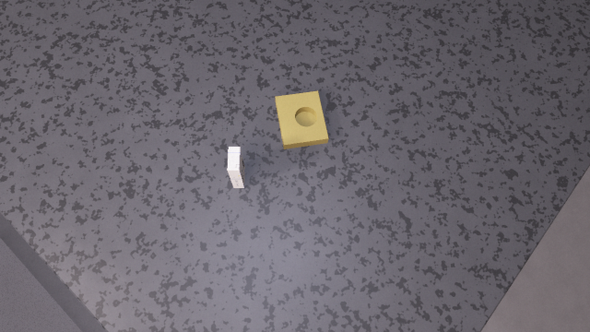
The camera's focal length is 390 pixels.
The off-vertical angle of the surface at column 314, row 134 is 90°.
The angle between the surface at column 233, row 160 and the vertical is 90°.
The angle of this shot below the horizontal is 69°.
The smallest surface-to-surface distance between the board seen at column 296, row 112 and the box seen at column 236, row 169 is 5 cm.
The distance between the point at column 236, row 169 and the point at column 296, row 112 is 12 cm.
